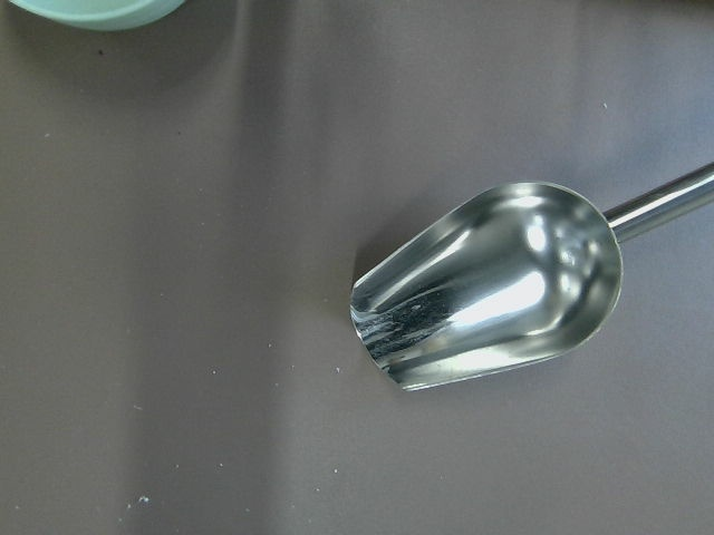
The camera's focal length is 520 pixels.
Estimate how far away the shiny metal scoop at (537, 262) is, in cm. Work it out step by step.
Actual size: about 9.6 cm
Opposite edges: (517, 182), (560, 353)
Apparent size = sqrt((560 - 517)^2 + (353 - 182)^2) = 176 px
Depth = focal length * actual size / apparent size = 520 * 9.6 / 176 = 28.4 cm
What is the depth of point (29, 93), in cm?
30.2
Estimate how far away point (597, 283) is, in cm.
27.5
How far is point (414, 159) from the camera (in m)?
0.31
